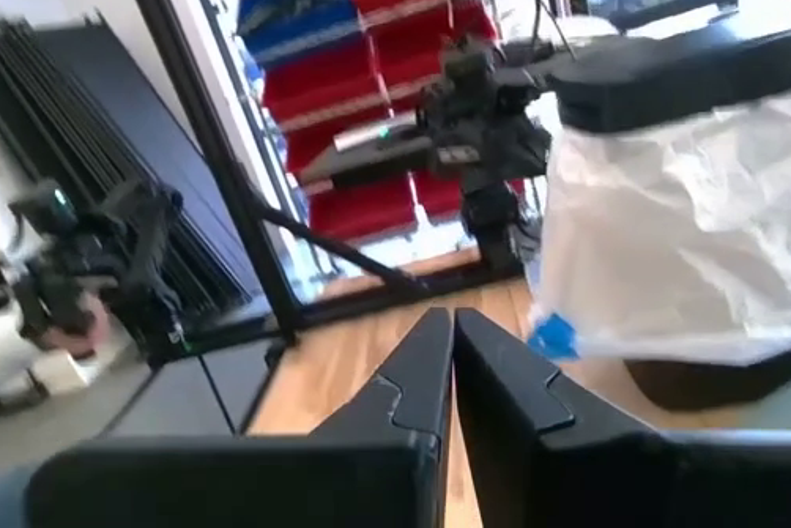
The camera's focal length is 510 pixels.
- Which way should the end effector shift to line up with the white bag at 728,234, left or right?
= right
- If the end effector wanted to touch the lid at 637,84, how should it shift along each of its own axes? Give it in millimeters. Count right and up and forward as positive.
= [144, 37, 262]
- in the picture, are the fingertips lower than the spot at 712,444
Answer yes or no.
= No
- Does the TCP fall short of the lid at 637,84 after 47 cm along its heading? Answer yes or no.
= No
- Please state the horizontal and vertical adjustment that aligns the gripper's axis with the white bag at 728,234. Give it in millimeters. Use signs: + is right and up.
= [202, -55]
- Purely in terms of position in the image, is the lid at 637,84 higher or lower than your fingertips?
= Higher
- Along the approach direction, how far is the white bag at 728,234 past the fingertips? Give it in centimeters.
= 22.0
